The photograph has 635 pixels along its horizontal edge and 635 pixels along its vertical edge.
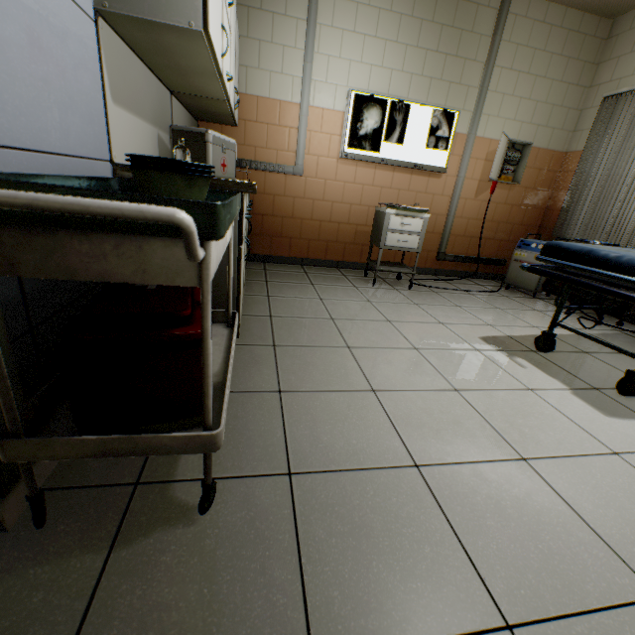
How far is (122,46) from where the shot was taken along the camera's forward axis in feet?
4.83

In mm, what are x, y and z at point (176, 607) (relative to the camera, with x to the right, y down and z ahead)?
(-335, 687, 752)

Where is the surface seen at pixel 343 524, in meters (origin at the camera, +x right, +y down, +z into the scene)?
(0.08, 0.65, 0.99)

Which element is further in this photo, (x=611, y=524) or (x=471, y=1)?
(x=471, y=1)

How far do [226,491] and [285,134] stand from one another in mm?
3797

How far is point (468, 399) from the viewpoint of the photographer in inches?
68.2

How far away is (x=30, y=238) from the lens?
0.63 meters

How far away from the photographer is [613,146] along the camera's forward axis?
12.1ft

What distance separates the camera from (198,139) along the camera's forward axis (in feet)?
6.62

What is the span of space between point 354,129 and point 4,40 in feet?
11.5

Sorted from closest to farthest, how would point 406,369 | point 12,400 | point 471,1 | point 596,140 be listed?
point 12,400 → point 406,369 → point 471,1 → point 596,140

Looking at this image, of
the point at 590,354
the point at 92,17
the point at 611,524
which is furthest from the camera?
the point at 590,354

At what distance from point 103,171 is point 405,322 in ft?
7.40

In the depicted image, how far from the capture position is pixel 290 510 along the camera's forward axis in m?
1.01

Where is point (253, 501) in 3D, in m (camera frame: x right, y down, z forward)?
(-0.21, 0.59, 1.03)

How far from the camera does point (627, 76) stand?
3682 mm

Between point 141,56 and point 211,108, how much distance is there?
112 centimetres

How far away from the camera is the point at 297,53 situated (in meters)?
3.43

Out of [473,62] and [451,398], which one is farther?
[473,62]

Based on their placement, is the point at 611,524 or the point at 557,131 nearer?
the point at 611,524

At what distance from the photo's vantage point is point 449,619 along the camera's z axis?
0.79m

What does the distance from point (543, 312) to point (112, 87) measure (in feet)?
13.7

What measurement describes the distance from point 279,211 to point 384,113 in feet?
5.49
